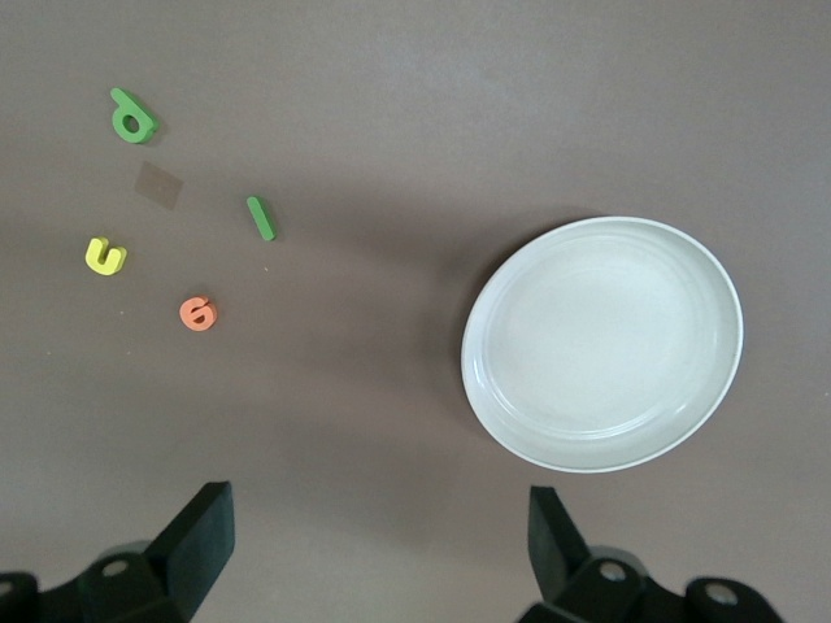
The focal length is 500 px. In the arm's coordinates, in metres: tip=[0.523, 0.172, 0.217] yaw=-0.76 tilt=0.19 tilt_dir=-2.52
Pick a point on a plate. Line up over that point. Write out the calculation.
Plate: pixel (601, 347)
Going straight down, the gripper lands at: (411, 304)
Error right in the picture ≈ 0.142 m
Error up in the picture ≈ -0.033 m
Picture right, in the arm's axes = (cos(yaw), sin(yaw)) = (cos(-0.76), sin(-0.76)) = (0.725, -0.689)
Picture up, in the arm's axes = (-sin(yaw), cos(yaw)) = (0.689, 0.725)
Move = error right * picture right + error up * picture up = 0.142 * (0.725, -0.689) + (-0.033) * (0.689, 0.725) = (0.080, -0.122) m
Goal = tip + move = (0.523, 0.172) + (0.080, -0.122) = (0.603, 0.050) m
Length of the move = sqrt(0.080^2 + (-0.122)^2) = 0.146 m
Lined up to begin with (within 0.02 m)? 0.146 >= 0.02, so no
